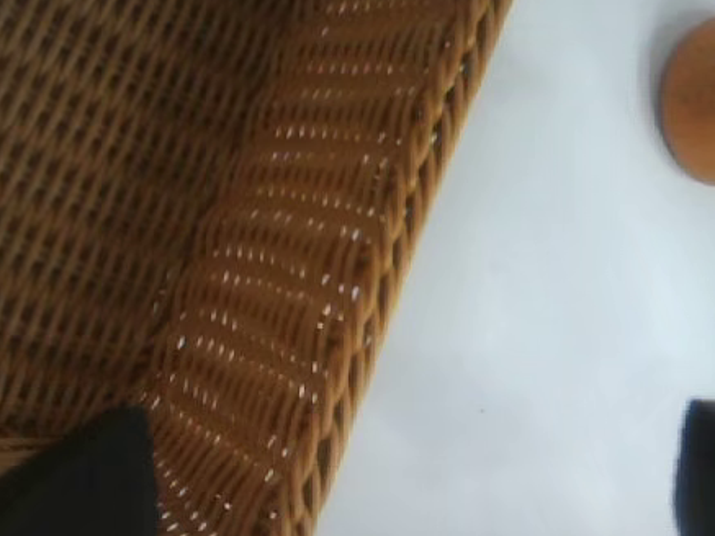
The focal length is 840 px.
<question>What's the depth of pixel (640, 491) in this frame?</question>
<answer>44.1 centimetres</answer>
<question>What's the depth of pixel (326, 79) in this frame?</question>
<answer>27.4 centimetres</answer>
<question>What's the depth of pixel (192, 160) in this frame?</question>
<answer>28.6 centimetres</answer>
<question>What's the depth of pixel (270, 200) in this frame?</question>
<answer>27.4 centimetres</answer>
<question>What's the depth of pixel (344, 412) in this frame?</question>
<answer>22.8 centimetres</answer>
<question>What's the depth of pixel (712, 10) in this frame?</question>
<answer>42.2 centimetres</answer>
